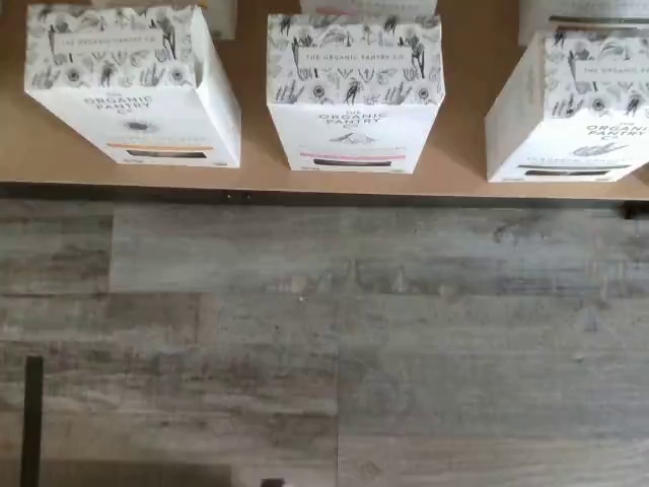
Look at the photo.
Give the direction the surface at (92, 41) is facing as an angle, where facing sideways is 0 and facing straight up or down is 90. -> 84 degrees.
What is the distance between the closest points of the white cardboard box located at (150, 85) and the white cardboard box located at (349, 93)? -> 43mm.
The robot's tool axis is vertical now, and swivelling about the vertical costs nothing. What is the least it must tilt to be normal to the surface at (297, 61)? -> 4 degrees.
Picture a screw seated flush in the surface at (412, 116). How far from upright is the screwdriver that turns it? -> 90 degrees.
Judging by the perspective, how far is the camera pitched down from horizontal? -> 82 degrees.
